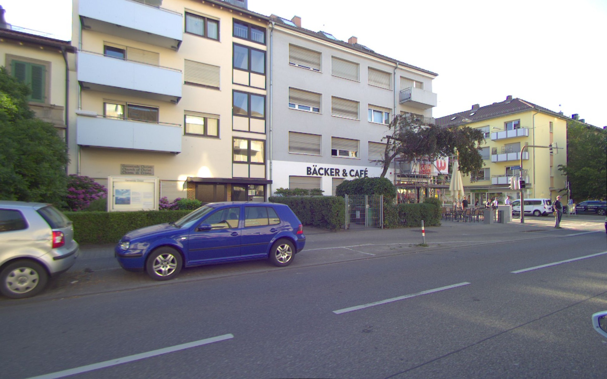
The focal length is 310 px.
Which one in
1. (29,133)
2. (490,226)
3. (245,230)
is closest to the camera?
(245,230)

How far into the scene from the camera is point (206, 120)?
18208 millimetres

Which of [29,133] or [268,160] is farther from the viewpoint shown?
[268,160]

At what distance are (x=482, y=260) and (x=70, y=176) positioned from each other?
14996 mm

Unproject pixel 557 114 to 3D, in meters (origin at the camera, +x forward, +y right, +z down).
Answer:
(40.64, 32.86, -9.68)

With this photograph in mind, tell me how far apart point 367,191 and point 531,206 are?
26097 mm

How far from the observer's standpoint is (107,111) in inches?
611

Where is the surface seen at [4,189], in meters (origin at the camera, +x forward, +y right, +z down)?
(8.39, -8.11, -0.07)

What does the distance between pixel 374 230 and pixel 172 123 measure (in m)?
11.9

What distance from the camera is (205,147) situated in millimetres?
17710

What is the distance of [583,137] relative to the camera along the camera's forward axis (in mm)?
39585

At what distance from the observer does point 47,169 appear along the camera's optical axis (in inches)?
357

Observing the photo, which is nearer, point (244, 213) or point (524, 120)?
point (244, 213)

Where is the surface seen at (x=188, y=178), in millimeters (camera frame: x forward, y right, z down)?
(16475, -6204, -656)

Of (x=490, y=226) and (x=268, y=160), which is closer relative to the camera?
(x=490, y=226)

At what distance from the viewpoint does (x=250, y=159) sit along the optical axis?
21.5 meters

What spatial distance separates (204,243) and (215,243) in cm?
22

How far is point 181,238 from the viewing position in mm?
6114

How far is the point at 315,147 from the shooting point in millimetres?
21750

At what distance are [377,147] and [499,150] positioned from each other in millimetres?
24875

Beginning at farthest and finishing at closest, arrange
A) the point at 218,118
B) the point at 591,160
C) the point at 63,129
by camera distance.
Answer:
the point at 591,160 → the point at 218,118 → the point at 63,129

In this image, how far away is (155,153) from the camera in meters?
16.4

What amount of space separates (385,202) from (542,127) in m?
36.6
